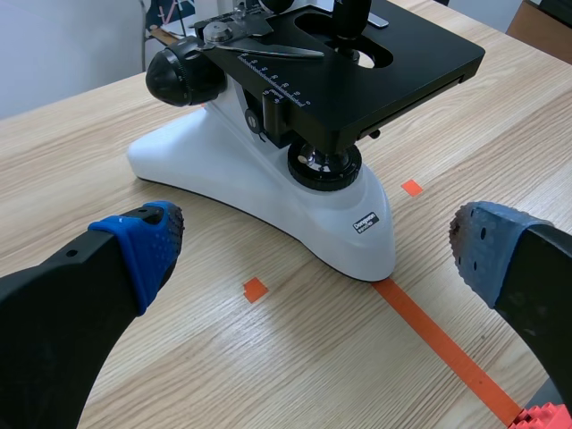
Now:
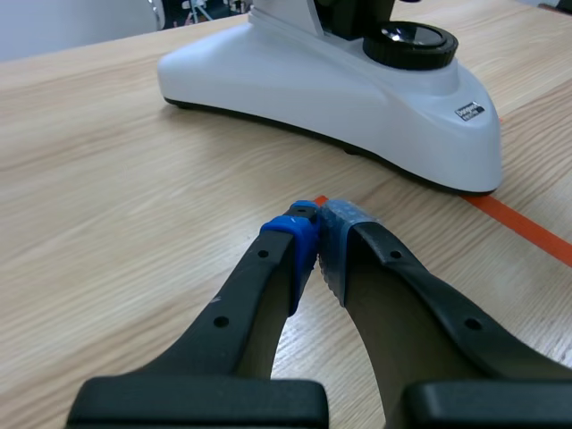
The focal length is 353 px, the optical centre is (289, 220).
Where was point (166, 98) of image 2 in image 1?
[138, 176]
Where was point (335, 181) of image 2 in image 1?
[268, 262]
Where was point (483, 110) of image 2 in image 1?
[377, 220]
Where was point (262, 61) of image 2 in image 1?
[211, 160]
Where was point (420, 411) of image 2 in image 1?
on the gripper
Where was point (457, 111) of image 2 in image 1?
[354, 224]
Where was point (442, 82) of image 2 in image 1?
[346, 198]
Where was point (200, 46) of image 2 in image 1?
[162, 137]
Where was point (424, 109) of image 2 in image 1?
[328, 224]
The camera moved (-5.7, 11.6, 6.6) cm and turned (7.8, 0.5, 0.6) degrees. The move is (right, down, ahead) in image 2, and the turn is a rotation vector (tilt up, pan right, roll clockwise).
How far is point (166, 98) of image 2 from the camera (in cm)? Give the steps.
In image 1: (138, 176)
Lens distortion: small
Without the rotation = (138, 176) rotated by (-7.8, -0.5, -0.6) degrees = (135, 226)
Parallax in y = 226 − 98 = 128 px
Pixels from centre = 226 − 220 = 6 px
Depth = (focal length × move down − pixels from centre × move ahead) ÷ parallax = (353 × 11.6 − 6 × 6.6) ÷ 128 = (4094.8 − 39.6) ÷ 128 = 4055.2 ÷ 128 = 31.7 cm
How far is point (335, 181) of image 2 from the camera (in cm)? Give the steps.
In image 1: (268, 262)
Lens distortion: small
Without the rotation = (268, 262) rotated by (-7.8, -0.5, -0.6) degrees = (265, 312)
Parallax in y = 312 − 181 = 131 px
Pixels from centre = 312 − 220 = 92 px
Depth = (focal length × move down − pixels from centre × move ahead) ÷ parallax = (353 × 11.6 − 92 × 6.6) ÷ 131 = (4094.8 − 607.2) ÷ 131 = 3487.6 ÷ 131 = 26.6 cm
